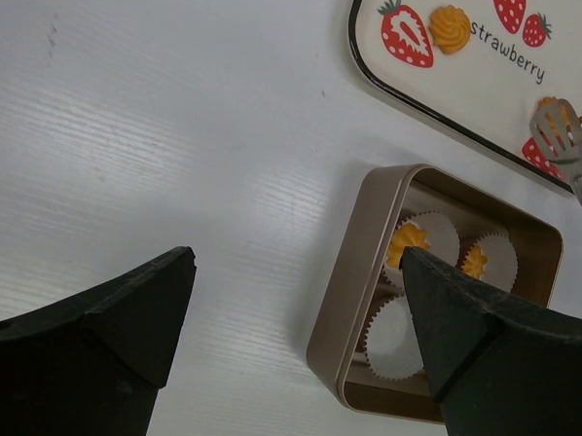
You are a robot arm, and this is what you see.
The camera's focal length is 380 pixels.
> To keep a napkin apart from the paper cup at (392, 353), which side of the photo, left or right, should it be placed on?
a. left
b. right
a.
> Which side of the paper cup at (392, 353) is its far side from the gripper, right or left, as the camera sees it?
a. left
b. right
b.
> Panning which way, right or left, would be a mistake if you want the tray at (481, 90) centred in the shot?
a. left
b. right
a.
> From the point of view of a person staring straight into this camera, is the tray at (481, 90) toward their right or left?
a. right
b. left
b.
